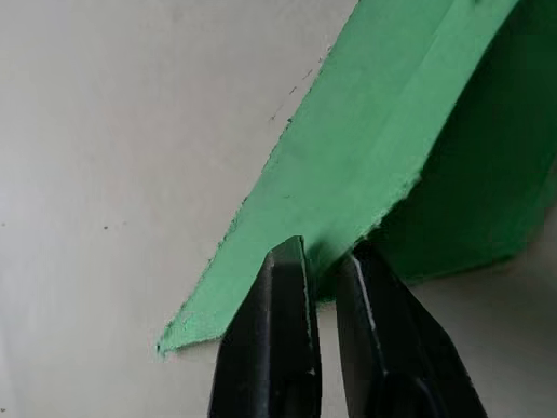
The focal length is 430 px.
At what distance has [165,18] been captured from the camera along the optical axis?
169 millimetres

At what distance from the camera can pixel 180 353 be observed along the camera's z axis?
0.432 feet

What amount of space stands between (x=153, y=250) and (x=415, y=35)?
106mm

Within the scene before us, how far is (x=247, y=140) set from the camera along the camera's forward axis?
134 millimetres

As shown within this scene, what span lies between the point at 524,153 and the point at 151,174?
0.116 m

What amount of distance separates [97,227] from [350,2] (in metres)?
0.119

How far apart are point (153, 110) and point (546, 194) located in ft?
0.427

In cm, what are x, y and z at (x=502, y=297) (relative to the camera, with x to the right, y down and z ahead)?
(4.5, 1.8, 8.4)

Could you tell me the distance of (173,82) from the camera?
159 mm

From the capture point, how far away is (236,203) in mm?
130

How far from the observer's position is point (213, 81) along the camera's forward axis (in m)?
0.148

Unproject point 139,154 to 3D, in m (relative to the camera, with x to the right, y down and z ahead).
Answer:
(-0.051, -0.020, 0.160)

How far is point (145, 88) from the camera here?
167 millimetres

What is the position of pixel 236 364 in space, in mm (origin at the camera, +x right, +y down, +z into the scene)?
(-6, 23, 62)

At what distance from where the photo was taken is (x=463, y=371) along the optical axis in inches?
2.45

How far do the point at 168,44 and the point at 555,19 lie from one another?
13.0cm

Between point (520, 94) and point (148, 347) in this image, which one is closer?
point (520, 94)

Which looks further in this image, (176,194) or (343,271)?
(176,194)

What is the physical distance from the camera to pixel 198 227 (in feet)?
0.457

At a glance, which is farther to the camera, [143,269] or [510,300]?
[143,269]

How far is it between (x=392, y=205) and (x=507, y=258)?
29 millimetres
